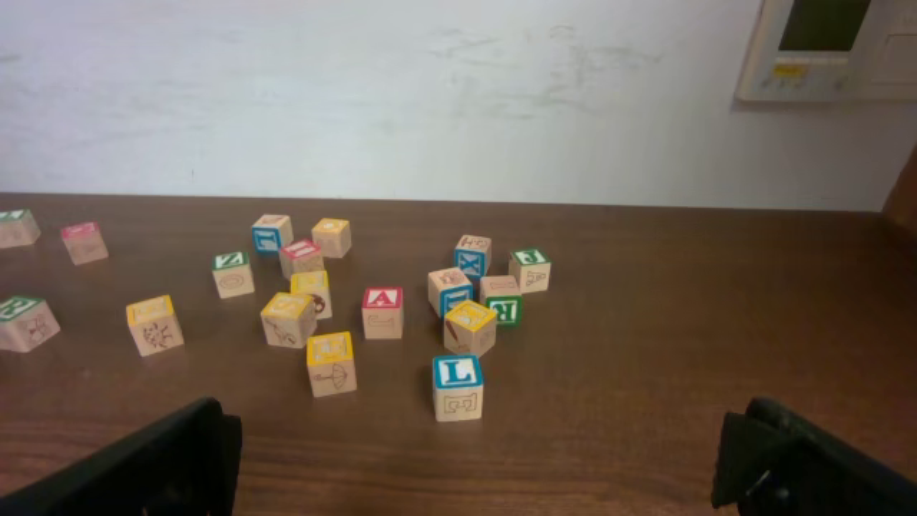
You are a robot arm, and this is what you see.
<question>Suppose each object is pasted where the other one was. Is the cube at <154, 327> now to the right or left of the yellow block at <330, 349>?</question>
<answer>right</answer>
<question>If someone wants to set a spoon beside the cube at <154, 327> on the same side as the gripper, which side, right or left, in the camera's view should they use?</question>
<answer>right</answer>
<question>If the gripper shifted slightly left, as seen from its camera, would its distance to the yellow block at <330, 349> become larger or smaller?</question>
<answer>smaller</answer>
